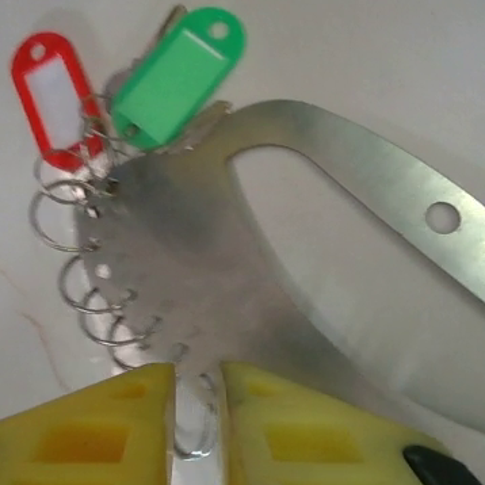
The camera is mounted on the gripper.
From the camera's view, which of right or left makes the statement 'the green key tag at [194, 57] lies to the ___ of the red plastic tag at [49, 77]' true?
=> right
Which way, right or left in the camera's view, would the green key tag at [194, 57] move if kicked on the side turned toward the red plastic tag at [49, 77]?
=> right
